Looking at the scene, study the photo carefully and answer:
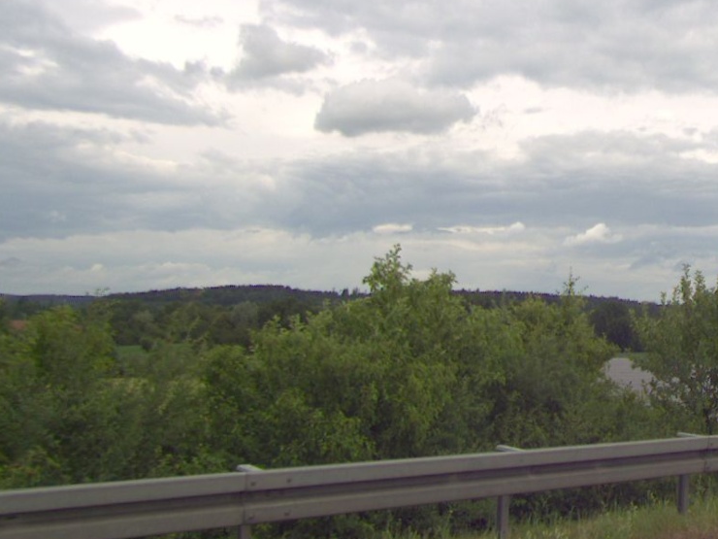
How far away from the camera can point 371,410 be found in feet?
32.0

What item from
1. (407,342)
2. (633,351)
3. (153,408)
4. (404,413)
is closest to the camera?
(404,413)

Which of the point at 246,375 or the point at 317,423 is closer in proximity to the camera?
the point at 317,423

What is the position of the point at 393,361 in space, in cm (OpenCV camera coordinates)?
(38, 92, 1014)

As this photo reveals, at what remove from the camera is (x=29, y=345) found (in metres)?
9.36

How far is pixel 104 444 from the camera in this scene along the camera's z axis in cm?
839

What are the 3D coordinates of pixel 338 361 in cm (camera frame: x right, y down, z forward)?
(-18, 86, 944)

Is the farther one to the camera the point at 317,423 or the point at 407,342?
the point at 407,342

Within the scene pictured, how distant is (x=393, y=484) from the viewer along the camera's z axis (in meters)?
6.10

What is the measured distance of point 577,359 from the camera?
38.8 feet

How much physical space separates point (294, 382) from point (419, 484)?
425 centimetres

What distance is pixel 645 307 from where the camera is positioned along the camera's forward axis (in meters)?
14.8

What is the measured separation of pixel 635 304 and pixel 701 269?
116 centimetres

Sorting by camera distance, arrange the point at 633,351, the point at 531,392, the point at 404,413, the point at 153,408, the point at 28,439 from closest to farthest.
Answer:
the point at 28,439
the point at 404,413
the point at 153,408
the point at 531,392
the point at 633,351

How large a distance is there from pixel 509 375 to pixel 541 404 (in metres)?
0.54

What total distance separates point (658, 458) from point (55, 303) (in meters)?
6.13

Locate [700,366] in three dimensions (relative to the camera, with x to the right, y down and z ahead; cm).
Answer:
(538, 146, 1457)

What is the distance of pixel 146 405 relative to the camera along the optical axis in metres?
8.87

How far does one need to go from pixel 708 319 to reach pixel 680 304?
490 millimetres

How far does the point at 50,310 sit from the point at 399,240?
3.65m

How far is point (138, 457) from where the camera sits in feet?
29.2

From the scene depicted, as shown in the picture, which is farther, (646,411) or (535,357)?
(646,411)

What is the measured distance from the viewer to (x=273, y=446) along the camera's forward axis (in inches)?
398
